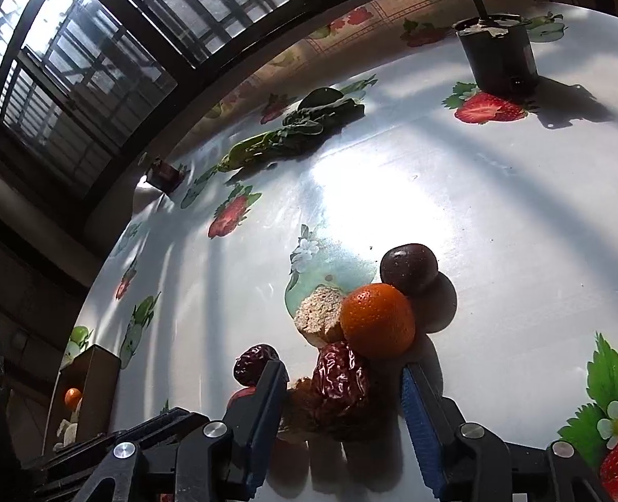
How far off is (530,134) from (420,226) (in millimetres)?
102

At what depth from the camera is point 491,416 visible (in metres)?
0.089

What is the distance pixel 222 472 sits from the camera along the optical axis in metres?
0.062

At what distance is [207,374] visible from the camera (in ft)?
0.643

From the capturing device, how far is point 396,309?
0.116 meters

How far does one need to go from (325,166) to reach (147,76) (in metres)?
1.477

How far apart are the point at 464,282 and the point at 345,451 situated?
0.092 meters

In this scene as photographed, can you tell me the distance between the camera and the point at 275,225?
0.254 meters

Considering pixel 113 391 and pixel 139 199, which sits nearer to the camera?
pixel 113 391

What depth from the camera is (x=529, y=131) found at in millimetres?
159

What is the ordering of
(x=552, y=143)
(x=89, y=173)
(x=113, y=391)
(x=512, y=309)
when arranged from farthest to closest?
(x=89, y=173) > (x=113, y=391) > (x=552, y=143) > (x=512, y=309)

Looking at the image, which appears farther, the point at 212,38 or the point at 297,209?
the point at 212,38

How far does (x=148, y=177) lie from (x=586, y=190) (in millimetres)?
700

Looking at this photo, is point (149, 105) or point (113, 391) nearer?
point (113, 391)

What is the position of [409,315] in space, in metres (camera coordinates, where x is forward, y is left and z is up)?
(0.119, -0.040, -0.025)

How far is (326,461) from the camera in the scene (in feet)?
0.377

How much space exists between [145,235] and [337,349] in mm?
520

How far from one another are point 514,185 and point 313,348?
5.53 inches

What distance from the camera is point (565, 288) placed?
0.320 ft

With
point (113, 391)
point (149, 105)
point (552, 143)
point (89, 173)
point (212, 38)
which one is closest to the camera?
point (552, 143)

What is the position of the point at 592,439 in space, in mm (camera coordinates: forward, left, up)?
(59, -95, -61)

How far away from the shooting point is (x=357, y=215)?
0.666 feet

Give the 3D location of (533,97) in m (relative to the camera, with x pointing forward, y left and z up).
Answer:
(0.175, -0.165, 0.124)
